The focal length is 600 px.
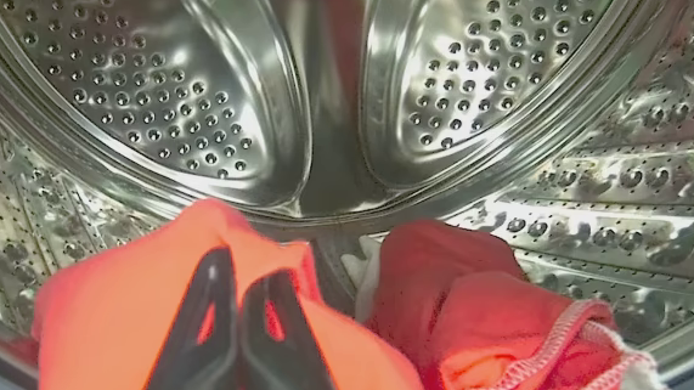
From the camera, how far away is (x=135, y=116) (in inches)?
15.92

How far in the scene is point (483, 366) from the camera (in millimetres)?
193

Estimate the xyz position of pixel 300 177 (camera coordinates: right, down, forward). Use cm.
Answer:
(-3.4, -1.2, 44.4)

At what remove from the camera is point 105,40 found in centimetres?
37.6

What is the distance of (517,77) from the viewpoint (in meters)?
0.437

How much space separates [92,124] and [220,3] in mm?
123

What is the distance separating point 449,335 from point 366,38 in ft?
0.791

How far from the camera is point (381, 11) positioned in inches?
15.24

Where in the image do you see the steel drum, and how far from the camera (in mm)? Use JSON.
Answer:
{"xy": [141, 49], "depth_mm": 387}

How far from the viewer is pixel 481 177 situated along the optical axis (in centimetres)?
46.0

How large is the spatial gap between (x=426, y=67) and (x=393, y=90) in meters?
0.028

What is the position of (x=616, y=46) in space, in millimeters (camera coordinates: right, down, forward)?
(171, -96, 412)

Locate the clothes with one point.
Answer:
(105, 327)

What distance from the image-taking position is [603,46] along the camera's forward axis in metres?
0.415

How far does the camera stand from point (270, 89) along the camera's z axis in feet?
1.375
